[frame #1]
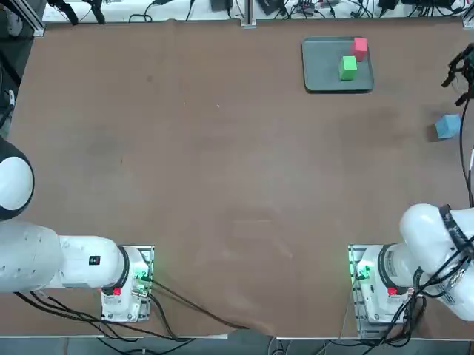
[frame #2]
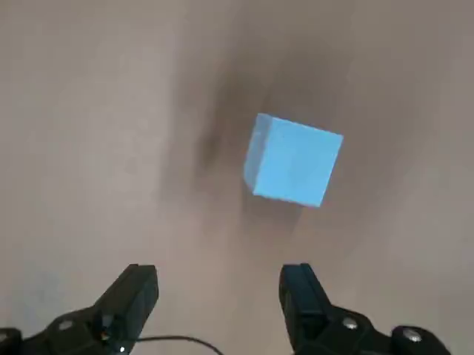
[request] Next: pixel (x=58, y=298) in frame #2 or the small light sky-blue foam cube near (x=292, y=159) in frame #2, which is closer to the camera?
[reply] small light sky-blue foam cube near (x=292, y=159) in frame #2
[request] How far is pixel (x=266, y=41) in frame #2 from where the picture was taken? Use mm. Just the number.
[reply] 247
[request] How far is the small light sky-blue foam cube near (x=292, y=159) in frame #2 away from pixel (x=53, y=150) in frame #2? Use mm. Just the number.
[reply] 205
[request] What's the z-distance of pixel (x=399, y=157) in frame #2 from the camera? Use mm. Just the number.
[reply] 297
